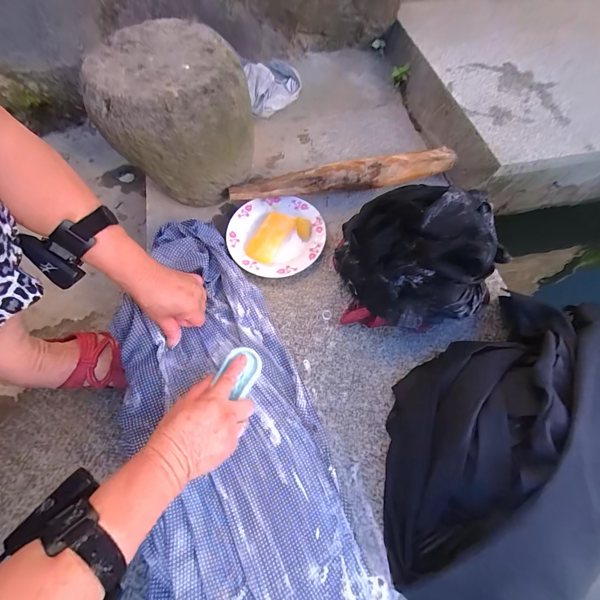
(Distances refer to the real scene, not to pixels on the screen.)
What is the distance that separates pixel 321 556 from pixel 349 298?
0.344 m

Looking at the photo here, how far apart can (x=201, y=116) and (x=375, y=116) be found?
0.475 metres

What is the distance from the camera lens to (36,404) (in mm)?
483

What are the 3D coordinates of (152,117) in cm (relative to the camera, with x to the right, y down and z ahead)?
(-19.1, -23.7, 36.8)

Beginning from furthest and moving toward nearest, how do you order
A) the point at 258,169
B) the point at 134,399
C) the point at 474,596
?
the point at 258,169 > the point at 134,399 > the point at 474,596

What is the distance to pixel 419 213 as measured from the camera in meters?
0.352

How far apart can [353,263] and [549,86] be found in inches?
24.47

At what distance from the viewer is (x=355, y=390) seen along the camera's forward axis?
41.7 centimetres

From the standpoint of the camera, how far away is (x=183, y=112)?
1.224ft

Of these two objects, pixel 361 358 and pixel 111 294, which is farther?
pixel 111 294

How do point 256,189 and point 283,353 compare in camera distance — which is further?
point 256,189

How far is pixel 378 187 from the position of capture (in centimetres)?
54.6

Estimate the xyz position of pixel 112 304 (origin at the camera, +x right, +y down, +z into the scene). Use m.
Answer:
(-0.400, 0.009, 0.605)

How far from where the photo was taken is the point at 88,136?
2.429 feet

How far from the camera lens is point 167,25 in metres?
0.415

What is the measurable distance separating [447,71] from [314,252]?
53.9cm

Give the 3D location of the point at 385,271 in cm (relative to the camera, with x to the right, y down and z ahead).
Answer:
(11.9, -4.0, 39.4)

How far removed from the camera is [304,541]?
13.64 inches

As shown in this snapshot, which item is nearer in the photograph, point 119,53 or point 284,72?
point 119,53

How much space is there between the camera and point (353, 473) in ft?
1.232

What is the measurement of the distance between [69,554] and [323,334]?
1.138 ft

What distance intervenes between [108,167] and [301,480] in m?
0.818

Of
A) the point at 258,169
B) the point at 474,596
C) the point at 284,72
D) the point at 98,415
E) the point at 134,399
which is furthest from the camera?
the point at 284,72
